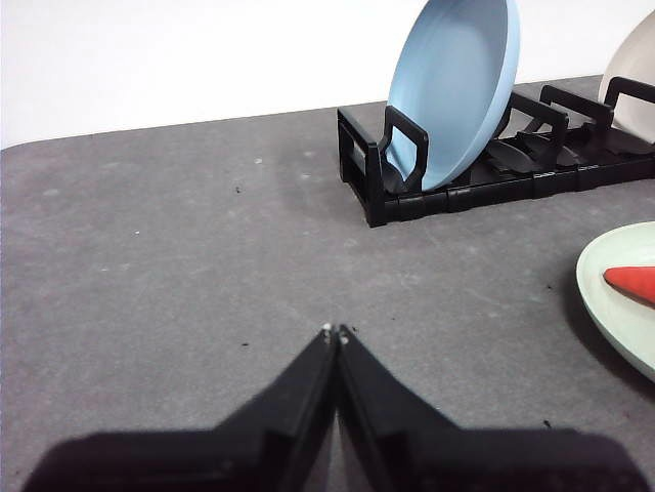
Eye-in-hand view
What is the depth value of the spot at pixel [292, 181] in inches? 20.7 inches
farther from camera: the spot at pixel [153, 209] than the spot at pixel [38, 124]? no
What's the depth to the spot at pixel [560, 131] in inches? 17.4 inches
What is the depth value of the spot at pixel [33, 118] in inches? 27.1 inches
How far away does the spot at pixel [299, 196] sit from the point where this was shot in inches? 19.4 inches
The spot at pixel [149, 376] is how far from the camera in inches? 11.4 inches
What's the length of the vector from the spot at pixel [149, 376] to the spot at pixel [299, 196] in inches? 10.1 inches
